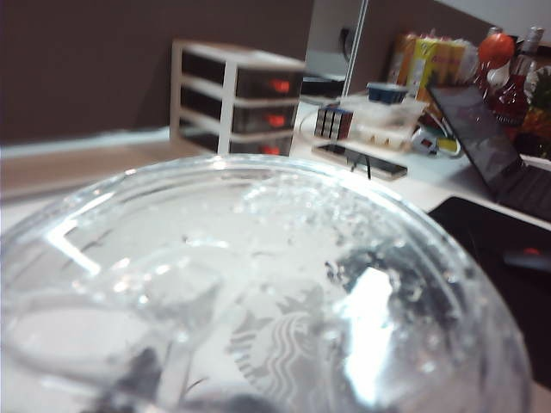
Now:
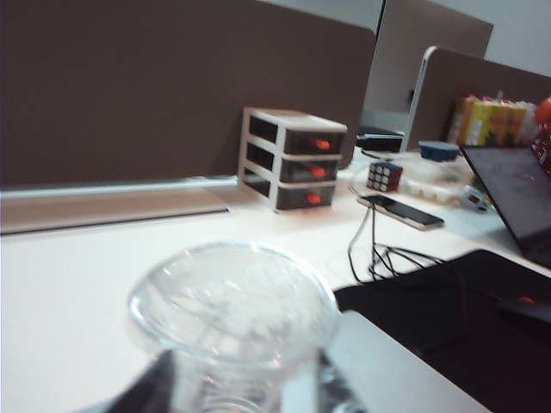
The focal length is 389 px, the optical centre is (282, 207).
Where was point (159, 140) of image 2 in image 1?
[62, 84]
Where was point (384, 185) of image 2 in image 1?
[334, 132]
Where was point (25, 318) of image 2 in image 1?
out of view
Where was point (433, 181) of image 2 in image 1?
[384, 126]
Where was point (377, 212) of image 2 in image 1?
[337, 163]
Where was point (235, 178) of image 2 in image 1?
[166, 131]
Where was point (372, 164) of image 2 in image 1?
[321, 110]
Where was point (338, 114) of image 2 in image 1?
[284, 51]
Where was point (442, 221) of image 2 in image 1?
[405, 169]
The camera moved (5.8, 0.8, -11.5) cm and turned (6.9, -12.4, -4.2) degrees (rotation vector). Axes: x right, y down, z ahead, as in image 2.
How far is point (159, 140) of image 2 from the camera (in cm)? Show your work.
Same point in image 1: (62, 84)
Lens distortion: small
With the camera's turn undone = (62, 84) rotated by (-6.9, 12.4, 4.2) degrees = (174, 131)
Shift in x = 174 − 159 = 15 px
Pixels from centre = 174 − 282 = -108 px
Depth = (focal length × move right − pixels from centre × move ahead) ÷ shift = (389 × 5.8 − (-108) × (-11.5)) ÷ 15 = (2256.2 − 1242) ÷ 15 = 1014.2 ÷ 15 = 67.6 cm
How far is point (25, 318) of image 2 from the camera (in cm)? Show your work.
Same point in image 1: out of view, so can't triangulate
Estimated depth ≈ 34.8 cm
